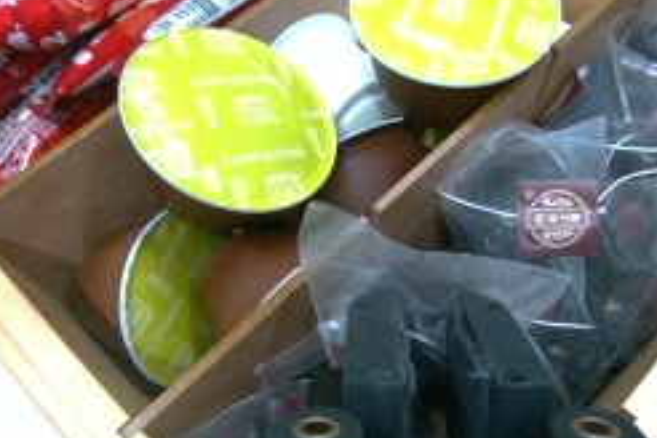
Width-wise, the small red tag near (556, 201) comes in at 2.0 cm.
